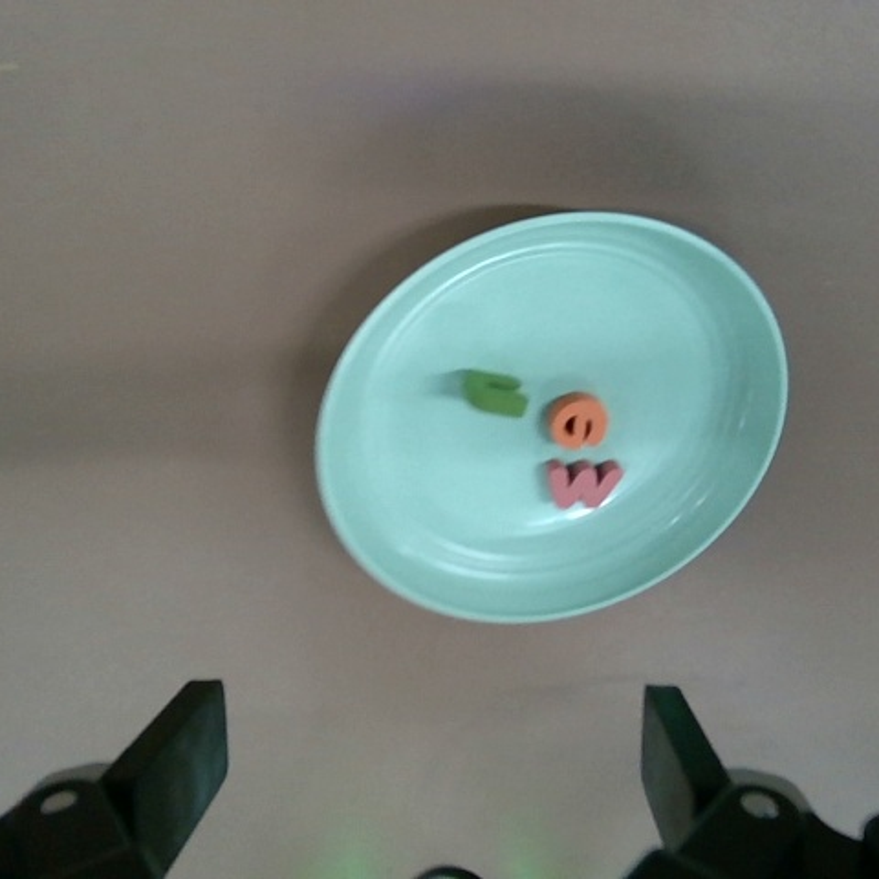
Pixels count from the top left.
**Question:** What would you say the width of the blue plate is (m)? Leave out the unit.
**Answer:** 0.195

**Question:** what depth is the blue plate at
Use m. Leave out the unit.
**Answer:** 0.285

